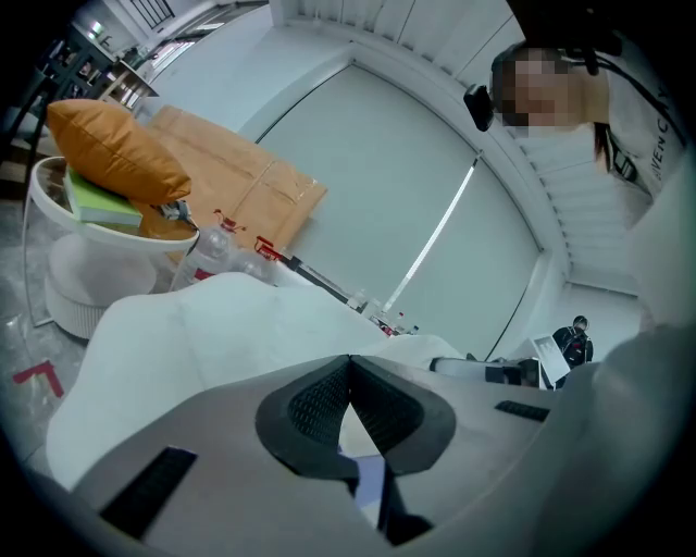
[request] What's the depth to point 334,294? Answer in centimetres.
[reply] 138.4 cm
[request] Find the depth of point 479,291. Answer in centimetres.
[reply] 158.2 cm
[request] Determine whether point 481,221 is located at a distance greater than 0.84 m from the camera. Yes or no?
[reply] Yes
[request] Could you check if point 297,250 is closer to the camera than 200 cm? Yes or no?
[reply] Yes
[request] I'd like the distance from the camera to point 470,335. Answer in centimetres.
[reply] 164.3 cm
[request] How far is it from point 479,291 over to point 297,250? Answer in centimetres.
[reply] 196.3 cm
